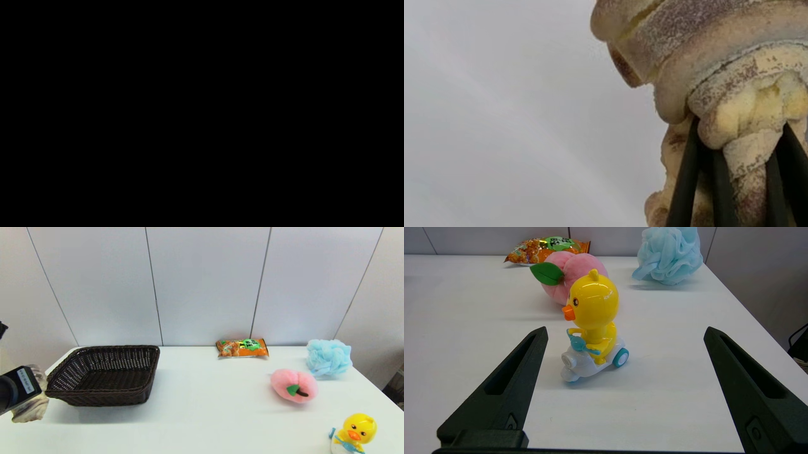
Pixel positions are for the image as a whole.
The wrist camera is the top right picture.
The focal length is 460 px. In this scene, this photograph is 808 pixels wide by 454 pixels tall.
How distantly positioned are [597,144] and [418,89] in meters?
0.109

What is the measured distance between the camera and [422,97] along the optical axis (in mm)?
298

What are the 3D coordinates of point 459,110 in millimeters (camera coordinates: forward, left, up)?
(296, 84, 1)

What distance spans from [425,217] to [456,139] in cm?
4.8

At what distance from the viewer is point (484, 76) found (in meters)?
0.299

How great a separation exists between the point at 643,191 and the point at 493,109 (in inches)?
4.05

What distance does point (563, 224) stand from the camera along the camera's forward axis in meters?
0.285

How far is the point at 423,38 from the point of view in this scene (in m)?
0.303

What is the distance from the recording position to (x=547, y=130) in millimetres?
293

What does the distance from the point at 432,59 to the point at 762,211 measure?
0.827 feet

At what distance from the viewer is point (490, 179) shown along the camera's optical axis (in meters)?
0.290

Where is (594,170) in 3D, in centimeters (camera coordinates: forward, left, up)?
(28.8, 0.6, -3.5)

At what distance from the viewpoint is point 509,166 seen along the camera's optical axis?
29.1 cm

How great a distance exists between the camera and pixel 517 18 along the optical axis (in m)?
0.303

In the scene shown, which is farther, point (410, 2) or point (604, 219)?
point (410, 2)
